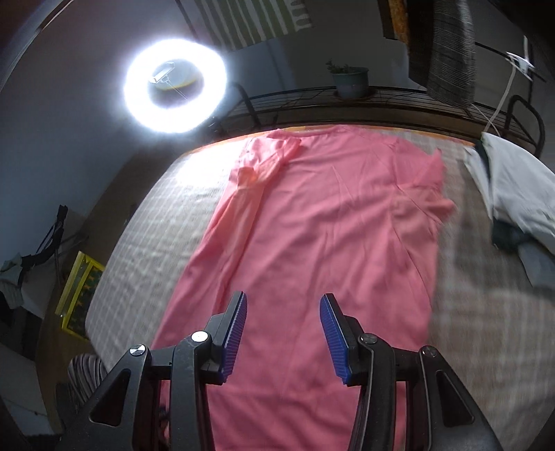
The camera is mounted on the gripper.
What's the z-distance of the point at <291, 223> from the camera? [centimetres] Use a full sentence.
Looking through the camera, the point at <291, 223> is about 27.4 centimetres away.

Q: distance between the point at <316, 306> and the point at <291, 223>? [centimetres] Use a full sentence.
The distance of the point at <316, 306> from the point at <291, 223> is about 11.5 centimetres.

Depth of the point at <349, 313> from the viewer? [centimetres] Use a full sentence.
Measured from the camera, the point at <349, 313> is 18.6 centimetres away.

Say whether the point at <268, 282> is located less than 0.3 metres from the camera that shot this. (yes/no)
yes

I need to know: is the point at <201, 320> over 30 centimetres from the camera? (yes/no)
no

